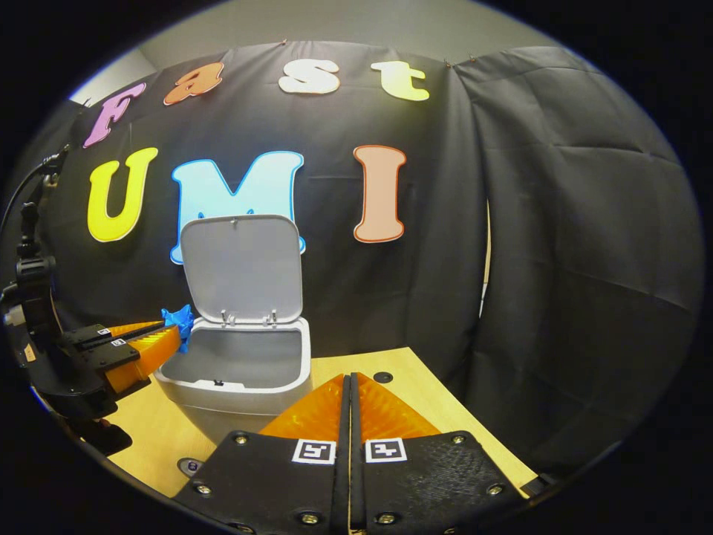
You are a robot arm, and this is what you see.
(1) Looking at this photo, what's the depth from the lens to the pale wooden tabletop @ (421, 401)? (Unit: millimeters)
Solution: 477 millimeters
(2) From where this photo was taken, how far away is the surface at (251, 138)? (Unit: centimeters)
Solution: 47.8 centimeters
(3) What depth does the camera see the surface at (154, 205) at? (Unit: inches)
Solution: 17.0 inches
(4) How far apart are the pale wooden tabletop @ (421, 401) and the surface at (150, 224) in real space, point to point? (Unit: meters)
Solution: 0.855 meters
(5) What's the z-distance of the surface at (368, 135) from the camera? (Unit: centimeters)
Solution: 55.6 centimeters
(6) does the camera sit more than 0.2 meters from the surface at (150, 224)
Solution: Yep
